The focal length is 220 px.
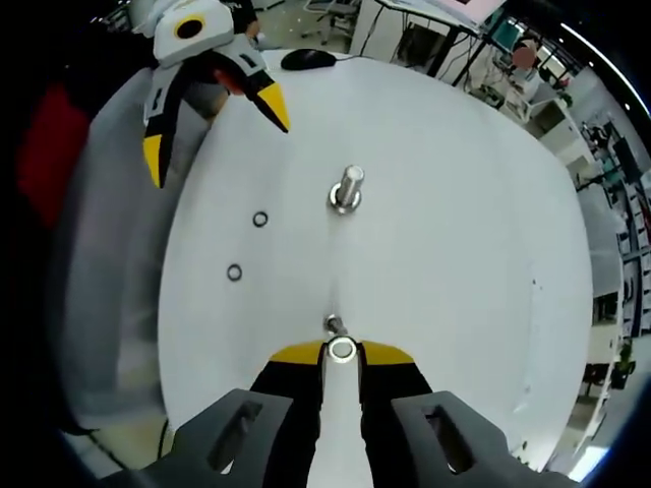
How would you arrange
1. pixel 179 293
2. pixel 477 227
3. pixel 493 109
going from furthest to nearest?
pixel 493 109
pixel 477 227
pixel 179 293

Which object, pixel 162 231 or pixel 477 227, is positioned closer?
pixel 162 231

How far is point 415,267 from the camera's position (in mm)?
240

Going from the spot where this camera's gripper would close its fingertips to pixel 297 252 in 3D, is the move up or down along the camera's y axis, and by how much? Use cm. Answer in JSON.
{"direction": "up", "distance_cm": 5.8}

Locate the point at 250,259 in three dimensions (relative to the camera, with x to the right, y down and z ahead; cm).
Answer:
(-8.8, 1.1, 22.0)

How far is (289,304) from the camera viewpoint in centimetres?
21.5

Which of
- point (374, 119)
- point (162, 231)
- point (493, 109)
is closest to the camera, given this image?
point (162, 231)

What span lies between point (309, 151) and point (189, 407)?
0.36 metres

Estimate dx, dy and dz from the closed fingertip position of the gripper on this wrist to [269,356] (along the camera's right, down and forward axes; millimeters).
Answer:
(-71, 51, 74)

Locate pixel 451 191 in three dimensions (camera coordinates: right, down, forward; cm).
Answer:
(17.2, -8.3, 27.3)

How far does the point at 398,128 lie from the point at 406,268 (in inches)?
8.55

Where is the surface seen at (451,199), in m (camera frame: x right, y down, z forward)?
(0.168, -0.070, 0.270)

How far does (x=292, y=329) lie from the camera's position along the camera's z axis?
20.9 centimetres

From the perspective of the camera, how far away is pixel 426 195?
0.869ft

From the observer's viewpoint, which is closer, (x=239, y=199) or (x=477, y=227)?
(x=239, y=199)

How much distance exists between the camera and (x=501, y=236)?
27.1 cm

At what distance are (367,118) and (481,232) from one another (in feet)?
0.80

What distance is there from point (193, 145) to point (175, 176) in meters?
0.06

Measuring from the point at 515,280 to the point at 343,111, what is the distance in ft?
1.27

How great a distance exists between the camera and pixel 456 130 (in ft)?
1.02

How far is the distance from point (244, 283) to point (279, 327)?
0.06m

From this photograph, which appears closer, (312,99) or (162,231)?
(162,231)

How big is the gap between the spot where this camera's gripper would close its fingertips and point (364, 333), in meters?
0.10

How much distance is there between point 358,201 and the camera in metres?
0.23

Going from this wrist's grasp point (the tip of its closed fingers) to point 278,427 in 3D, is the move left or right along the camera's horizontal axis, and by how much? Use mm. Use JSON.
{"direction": "left", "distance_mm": 18}

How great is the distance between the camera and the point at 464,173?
28.7cm

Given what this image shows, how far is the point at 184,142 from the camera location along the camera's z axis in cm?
23.2
